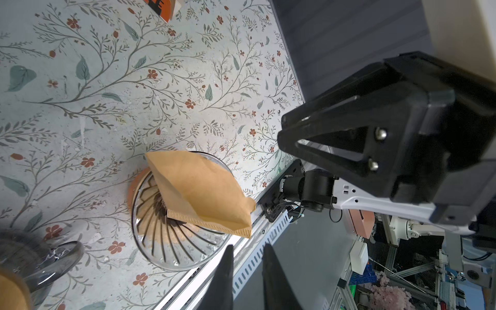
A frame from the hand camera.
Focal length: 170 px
From the end effector fingertips to the filter @ (198, 195) it is 0.07 m.
